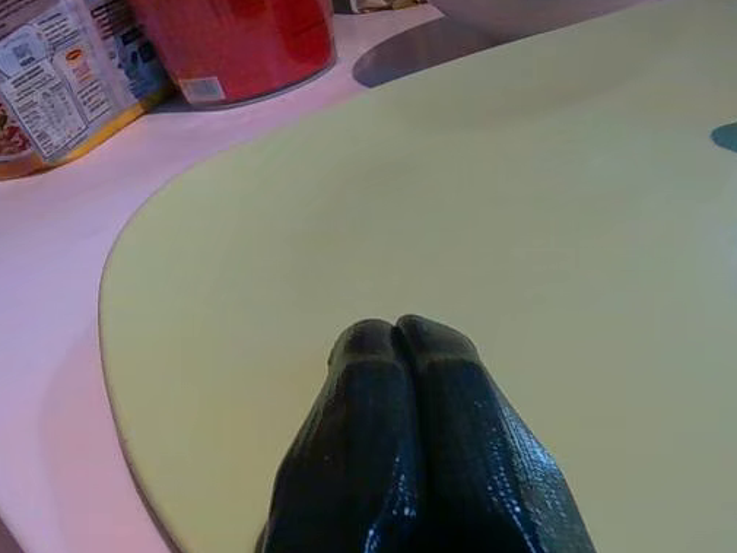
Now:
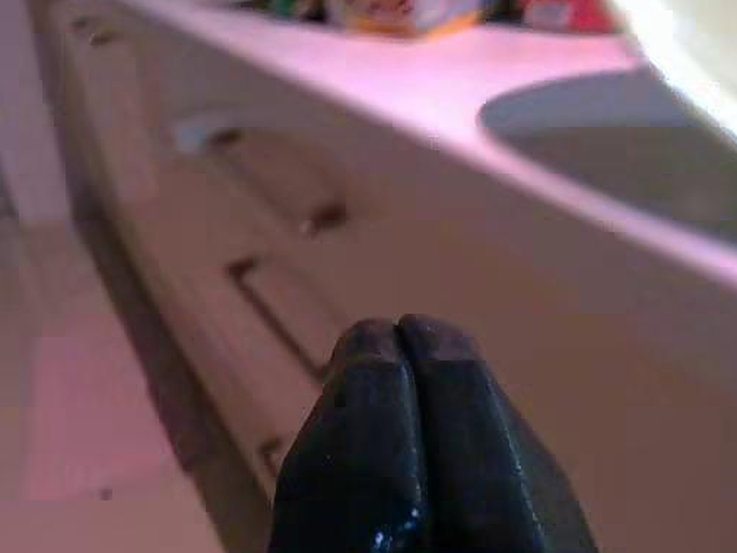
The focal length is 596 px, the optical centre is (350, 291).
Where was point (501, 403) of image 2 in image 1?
on the gripper
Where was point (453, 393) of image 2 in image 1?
on the gripper
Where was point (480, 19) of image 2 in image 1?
[140, 112]
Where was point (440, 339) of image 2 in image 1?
on the gripper
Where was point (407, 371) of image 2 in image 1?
on the gripper
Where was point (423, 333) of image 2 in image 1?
on the gripper
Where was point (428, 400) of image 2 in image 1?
on the gripper
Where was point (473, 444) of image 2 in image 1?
on the gripper
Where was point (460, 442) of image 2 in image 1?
on the gripper
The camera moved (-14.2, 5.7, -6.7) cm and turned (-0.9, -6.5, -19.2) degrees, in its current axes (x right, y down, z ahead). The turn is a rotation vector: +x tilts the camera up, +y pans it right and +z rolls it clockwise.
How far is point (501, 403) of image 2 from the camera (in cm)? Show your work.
In image 1: it moves with the camera, so can't triangulate
Depth ≈ 7.2 cm
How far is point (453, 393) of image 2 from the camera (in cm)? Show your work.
In image 1: it moves with the camera, so can't triangulate
Depth ≈ 7.2 cm
